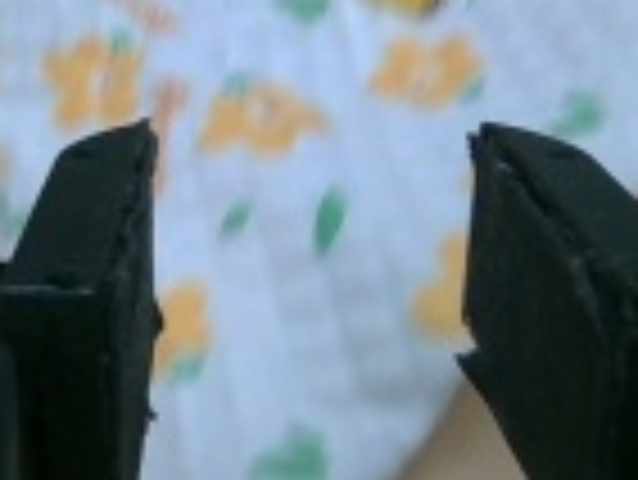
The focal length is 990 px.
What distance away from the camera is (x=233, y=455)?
18.1 centimetres

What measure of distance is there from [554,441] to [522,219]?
0.019m

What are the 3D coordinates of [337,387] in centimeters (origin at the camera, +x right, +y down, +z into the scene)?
(0.3, 2.7, 18.9)

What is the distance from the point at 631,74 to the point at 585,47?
14mm

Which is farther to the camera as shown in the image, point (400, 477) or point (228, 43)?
point (228, 43)

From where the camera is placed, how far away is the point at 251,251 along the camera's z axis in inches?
8.09

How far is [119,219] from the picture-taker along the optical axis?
8.1 centimetres

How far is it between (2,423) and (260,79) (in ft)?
0.577

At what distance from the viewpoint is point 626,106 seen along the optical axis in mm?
221

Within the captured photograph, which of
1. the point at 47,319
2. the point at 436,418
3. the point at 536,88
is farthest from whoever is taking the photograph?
the point at 536,88

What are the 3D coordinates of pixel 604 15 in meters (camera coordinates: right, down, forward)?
(0.069, -0.055, 0.242)

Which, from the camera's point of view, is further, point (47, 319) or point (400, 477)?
point (400, 477)

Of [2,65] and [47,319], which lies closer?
[47,319]

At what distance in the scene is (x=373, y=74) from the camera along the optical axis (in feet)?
0.764

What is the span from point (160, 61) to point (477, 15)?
0.264 feet

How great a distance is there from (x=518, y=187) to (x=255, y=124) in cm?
13.7

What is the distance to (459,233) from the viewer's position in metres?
0.202

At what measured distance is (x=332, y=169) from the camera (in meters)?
0.213

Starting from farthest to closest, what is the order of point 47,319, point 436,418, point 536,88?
point 536,88, point 436,418, point 47,319

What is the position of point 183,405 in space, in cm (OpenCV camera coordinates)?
(-2.6, 3.1, 18.7)

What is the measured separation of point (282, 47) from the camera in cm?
23.8

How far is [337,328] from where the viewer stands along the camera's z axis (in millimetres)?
193
